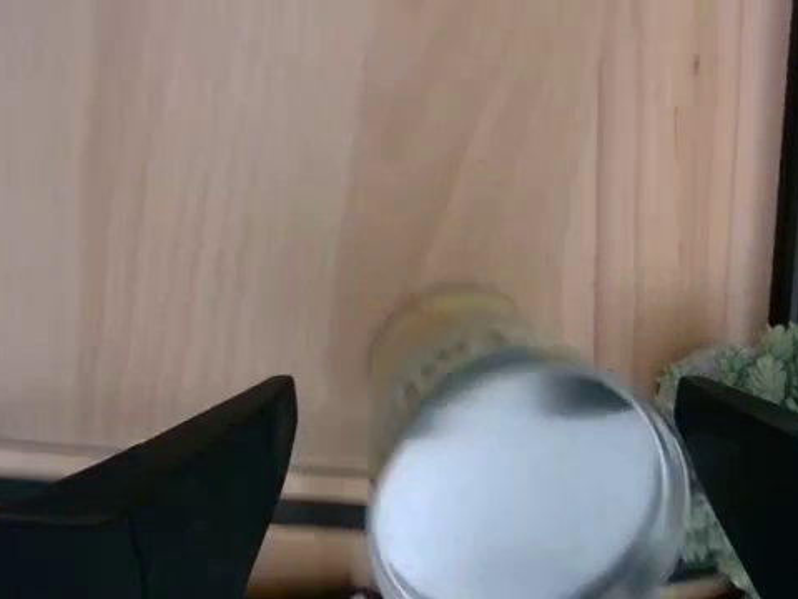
Before grasping the yellow-labelled can @ 514,450, what lateral and vertical alignment move is needed in millimeters? A rough figure will do. Answer in a sentence.
=> The sideways and vertical offset from the gripper's axis to the yellow-labelled can @ 514,450 is 4 mm right and 10 mm down.
